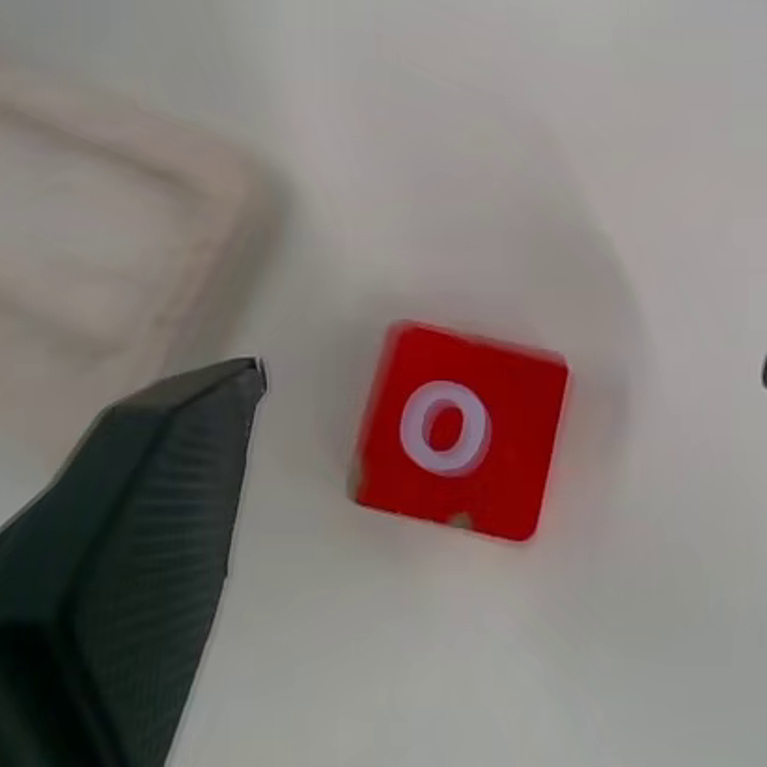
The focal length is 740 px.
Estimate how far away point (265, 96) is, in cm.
15.7
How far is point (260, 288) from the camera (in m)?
0.15
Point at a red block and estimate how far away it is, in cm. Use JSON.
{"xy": [458, 439], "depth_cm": 12.9}
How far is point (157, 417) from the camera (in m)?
0.07
